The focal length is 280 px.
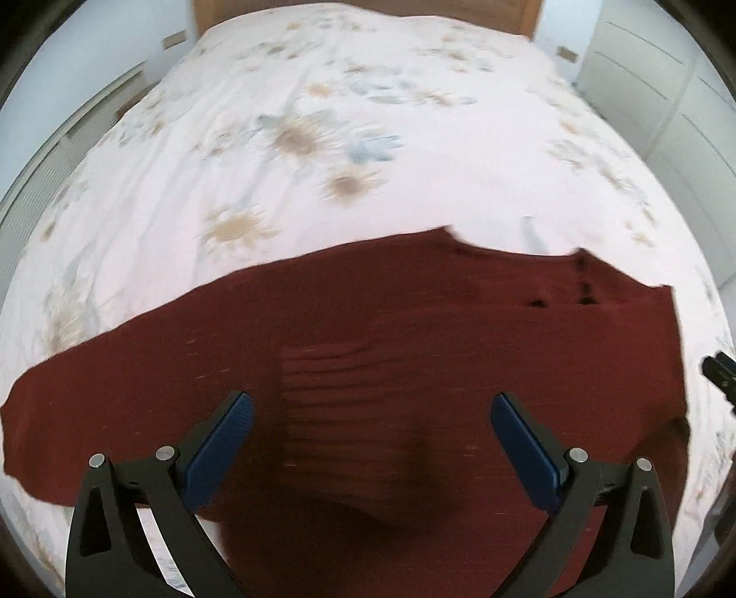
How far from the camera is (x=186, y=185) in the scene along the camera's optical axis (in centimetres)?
30.0

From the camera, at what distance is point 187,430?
0.161 meters

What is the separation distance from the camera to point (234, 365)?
0.187 meters

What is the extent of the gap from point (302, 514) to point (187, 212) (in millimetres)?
338

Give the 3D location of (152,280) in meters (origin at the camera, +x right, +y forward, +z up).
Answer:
(-0.234, 0.238, 0.032)

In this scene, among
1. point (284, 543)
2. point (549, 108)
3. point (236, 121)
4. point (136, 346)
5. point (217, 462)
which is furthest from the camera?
point (549, 108)

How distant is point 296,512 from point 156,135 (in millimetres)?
678

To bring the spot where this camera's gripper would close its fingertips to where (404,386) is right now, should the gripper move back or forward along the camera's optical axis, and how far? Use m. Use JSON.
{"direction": "forward", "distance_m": 0.063}

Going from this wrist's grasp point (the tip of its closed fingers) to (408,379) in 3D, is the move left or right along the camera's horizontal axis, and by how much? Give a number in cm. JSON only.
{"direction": "right", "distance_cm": 2.7}

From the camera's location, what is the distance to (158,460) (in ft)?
0.191

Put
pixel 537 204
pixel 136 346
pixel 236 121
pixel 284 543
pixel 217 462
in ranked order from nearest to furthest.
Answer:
pixel 217 462 < pixel 284 543 < pixel 136 346 < pixel 537 204 < pixel 236 121

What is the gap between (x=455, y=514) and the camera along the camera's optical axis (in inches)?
6.12

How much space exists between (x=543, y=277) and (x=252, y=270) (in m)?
0.267

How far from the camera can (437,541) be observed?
147mm

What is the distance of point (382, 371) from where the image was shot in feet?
0.645

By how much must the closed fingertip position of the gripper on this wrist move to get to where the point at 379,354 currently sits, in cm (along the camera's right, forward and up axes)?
(0.7, 7.1, 0.3)

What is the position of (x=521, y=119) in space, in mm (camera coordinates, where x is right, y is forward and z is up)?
(331, 450, 417)

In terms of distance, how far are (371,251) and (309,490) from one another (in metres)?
0.192

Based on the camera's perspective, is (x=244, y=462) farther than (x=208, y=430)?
Yes

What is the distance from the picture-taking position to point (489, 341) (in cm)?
21.0

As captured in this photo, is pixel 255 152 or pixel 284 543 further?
pixel 255 152

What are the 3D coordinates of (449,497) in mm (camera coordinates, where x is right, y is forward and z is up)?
(55, 161, -130)

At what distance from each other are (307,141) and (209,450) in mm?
395

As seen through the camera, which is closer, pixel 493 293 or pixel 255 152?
pixel 493 293

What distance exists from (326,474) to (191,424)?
0.339 ft

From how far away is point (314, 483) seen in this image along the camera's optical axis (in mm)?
162

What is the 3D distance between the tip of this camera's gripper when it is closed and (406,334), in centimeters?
8.5
